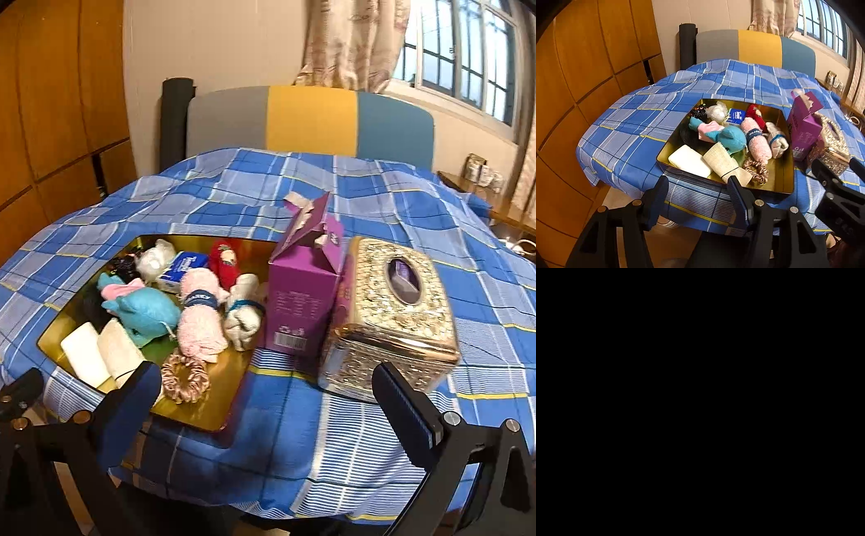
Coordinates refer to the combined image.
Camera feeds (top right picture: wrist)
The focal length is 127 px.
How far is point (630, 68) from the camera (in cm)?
84.2
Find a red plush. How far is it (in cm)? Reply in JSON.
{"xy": [757, 115], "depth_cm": 32.4}
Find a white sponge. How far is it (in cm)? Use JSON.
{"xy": [689, 160], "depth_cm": 27.6}
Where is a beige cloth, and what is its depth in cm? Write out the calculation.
Pixel: (721, 160)
Edges: (719, 176), (735, 159)
Apparent size = √((735 - 719)² + (176 - 159)²) = 23 px
True size ≈ 4.7 cm
Distance from the camera = focal length · true size / apparent size = 127 · 4.7 / 23 = 26.0 cm
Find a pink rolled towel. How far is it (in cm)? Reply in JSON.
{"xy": [757, 142], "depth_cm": 25.3}
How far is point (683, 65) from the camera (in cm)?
110.0
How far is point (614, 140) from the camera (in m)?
0.406
